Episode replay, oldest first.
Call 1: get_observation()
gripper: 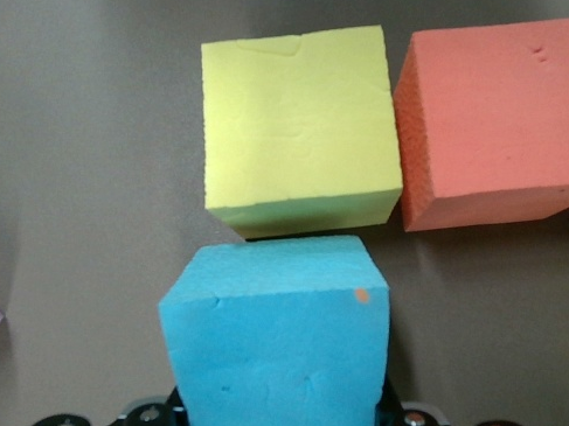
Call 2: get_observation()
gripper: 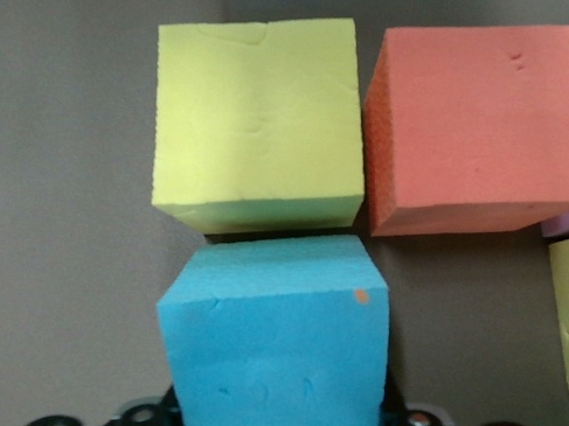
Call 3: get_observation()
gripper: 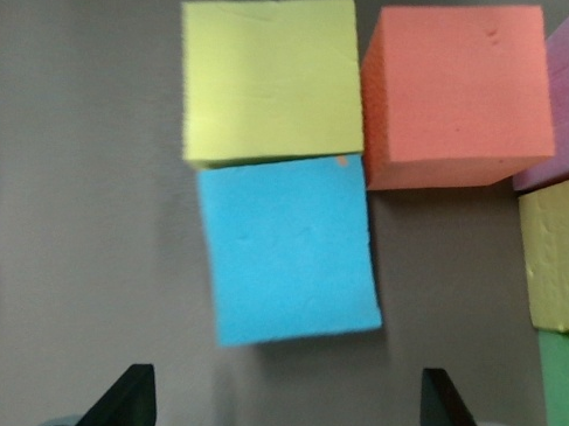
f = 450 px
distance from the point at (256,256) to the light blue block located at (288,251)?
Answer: 0.011 m
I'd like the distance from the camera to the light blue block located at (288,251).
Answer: 0.156 m
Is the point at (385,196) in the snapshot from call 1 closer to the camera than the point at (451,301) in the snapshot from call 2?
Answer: Yes
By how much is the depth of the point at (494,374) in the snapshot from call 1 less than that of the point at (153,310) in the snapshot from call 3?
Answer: 0.035 m
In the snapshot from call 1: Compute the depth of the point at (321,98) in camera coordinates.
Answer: 0.149 m
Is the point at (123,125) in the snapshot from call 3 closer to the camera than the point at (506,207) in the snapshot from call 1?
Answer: No
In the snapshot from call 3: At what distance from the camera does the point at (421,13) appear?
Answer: 0.165 m
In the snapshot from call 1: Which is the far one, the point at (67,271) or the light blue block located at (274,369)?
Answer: The point at (67,271)
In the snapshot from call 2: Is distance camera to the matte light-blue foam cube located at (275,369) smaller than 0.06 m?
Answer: No
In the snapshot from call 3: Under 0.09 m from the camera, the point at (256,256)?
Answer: No
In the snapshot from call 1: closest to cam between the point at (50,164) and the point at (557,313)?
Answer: The point at (557,313)
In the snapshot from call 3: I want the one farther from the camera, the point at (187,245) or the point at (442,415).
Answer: The point at (187,245)
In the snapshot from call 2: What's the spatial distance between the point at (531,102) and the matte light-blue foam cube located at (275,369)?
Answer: 0.110 m
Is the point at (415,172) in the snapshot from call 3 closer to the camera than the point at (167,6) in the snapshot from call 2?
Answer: Yes
